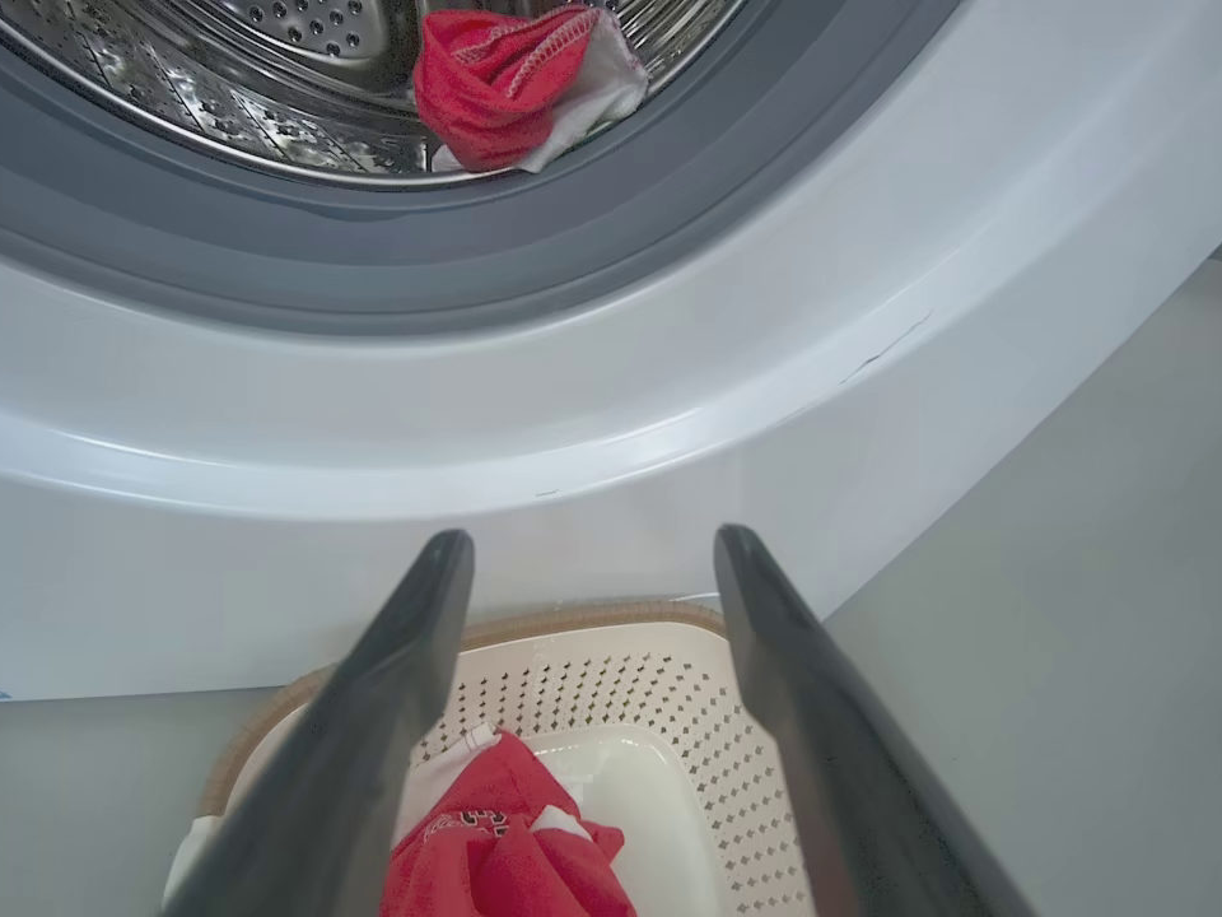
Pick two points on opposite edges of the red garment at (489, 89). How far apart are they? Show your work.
Real size ~ 4.8 cm
Opposite edges: (415, 93), (570, 85)
Size in the image = sqrt((570 - 415)**2 + (93 - 85)**2) = 155 px
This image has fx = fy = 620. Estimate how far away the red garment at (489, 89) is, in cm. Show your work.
Depth = focal length * real size / size in the image = 620 * 4.8 / 155 = 19.2 cm
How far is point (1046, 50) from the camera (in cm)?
15.1
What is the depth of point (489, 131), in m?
0.197
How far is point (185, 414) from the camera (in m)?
0.206
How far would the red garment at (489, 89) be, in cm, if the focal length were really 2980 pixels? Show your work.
Depth = focal length * real size / size in the image = 2980 * 4.8 / 155 = 92.3 cm
